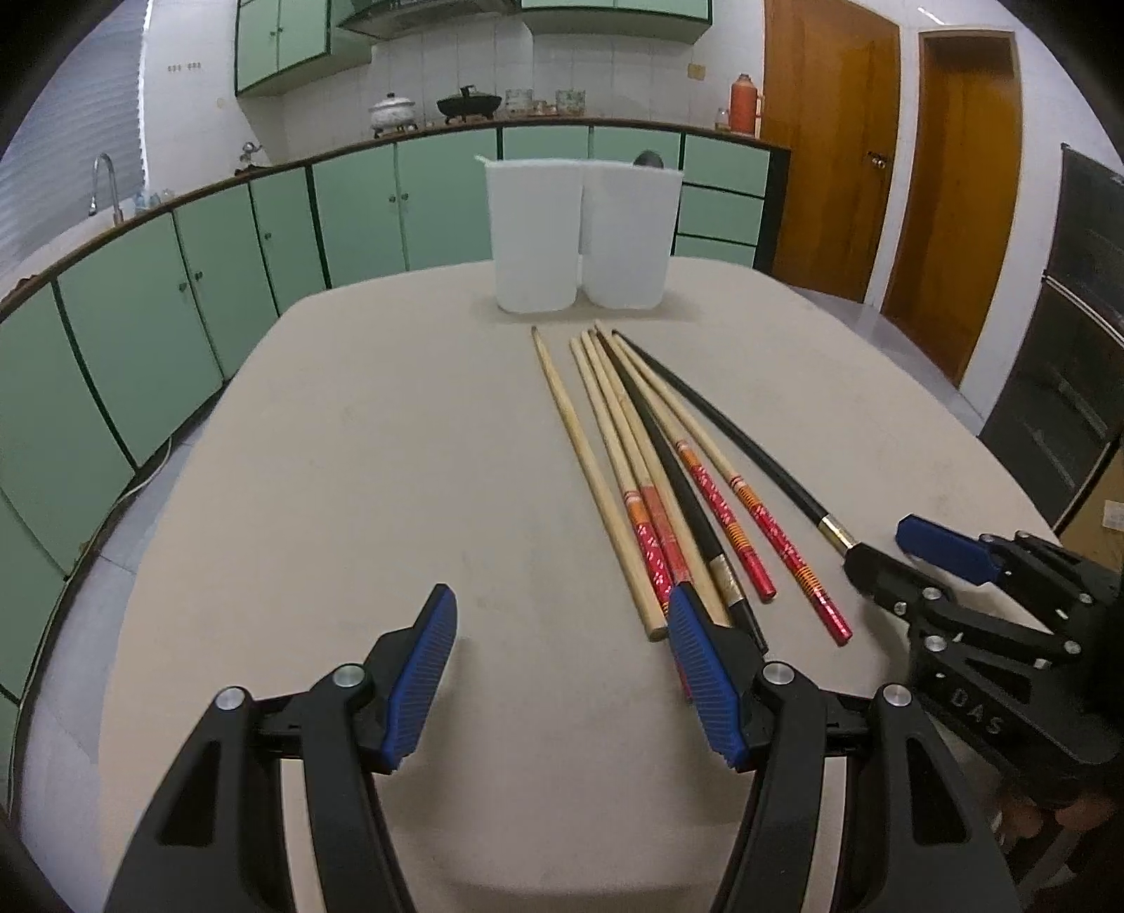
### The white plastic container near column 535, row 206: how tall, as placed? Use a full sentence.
In this pose, the height of the white plastic container near column 535, row 206 is 4.6 inches.

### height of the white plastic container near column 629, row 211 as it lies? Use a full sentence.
In this pose, the height of the white plastic container near column 629, row 211 is 4.5 inches.

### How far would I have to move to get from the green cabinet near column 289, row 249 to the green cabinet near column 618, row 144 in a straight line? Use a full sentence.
The green cabinet near column 618, row 144 lies at a distance from the green cabinet near column 289, row 249 of about 58.2 inches.

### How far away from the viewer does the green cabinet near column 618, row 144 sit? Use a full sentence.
Along the camera's viewing axis, the green cabinet near column 618, row 144 is 52.1 inches out.

